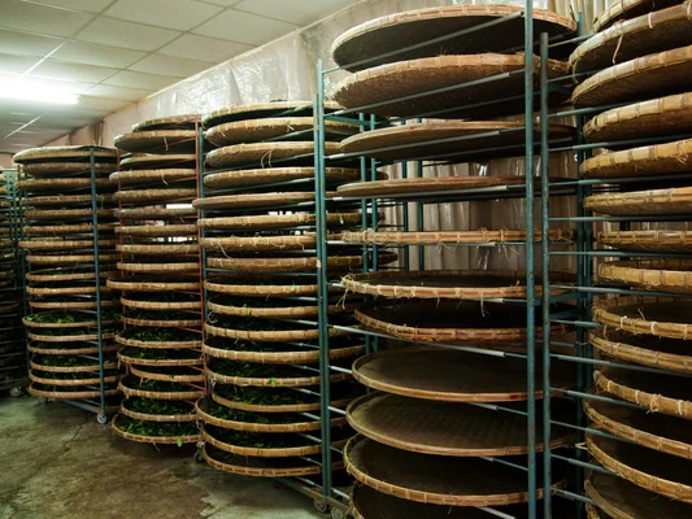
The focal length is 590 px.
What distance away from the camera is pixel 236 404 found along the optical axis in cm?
397

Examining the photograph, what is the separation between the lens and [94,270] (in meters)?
6.41

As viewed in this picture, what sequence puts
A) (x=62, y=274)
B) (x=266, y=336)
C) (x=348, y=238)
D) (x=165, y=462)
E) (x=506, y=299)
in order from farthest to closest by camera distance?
1. (x=62, y=274)
2. (x=165, y=462)
3. (x=266, y=336)
4. (x=348, y=238)
5. (x=506, y=299)

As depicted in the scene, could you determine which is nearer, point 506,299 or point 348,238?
point 506,299

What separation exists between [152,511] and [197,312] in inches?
63.3

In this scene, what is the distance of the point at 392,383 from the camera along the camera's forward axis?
9.44 ft

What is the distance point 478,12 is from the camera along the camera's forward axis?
252cm

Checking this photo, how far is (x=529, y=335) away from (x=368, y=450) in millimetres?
1266

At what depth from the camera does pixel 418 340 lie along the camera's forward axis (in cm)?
273

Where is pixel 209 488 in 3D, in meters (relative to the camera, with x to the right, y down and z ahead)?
(-0.99, 1.67, 4.32)

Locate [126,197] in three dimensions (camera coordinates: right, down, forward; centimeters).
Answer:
(-191, -54, 518)

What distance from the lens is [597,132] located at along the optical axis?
2284 millimetres

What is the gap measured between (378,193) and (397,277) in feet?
2.50

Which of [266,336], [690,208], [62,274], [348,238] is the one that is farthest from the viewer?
[62,274]

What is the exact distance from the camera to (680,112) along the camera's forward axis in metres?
1.91

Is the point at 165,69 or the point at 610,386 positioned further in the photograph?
the point at 165,69

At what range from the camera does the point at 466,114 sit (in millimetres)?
3519

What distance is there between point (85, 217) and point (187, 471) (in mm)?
2857

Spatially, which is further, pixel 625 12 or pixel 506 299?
pixel 506 299

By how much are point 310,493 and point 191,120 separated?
9.99ft

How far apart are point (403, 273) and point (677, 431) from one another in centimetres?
177

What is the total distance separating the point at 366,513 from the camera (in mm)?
3084

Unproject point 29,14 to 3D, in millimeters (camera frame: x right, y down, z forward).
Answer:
(-2695, -2083, 5074)
